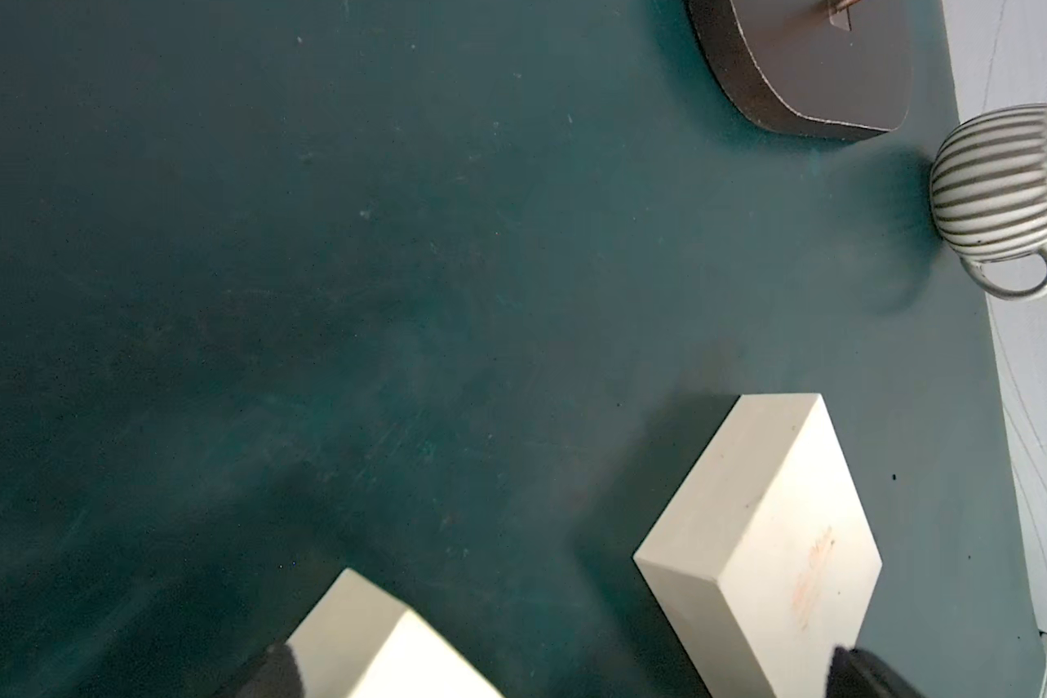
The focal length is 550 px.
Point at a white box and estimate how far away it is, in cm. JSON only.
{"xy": [756, 558], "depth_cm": 17.8}
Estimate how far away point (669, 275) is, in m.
0.21
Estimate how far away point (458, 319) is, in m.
0.15
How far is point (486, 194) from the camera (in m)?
0.16
